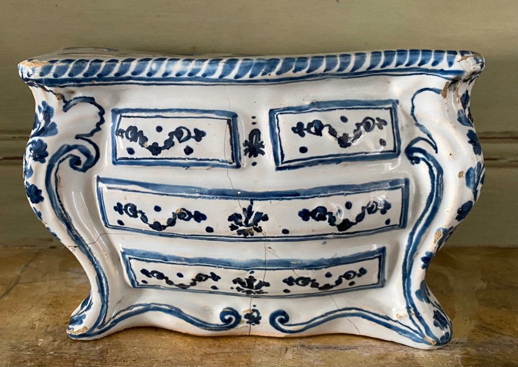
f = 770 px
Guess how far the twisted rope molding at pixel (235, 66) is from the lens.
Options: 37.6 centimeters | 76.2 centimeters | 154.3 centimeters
37.6 centimeters
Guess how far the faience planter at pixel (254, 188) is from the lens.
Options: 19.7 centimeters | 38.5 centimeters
38.5 centimeters
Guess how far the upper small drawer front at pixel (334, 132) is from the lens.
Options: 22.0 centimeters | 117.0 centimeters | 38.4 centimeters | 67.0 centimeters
38.4 centimeters
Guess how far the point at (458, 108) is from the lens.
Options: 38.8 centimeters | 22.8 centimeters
38.8 centimeters
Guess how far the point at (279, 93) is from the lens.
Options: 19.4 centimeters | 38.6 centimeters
38.6 centimeters
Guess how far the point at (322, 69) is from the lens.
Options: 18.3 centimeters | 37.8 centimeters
37.8 centimeters
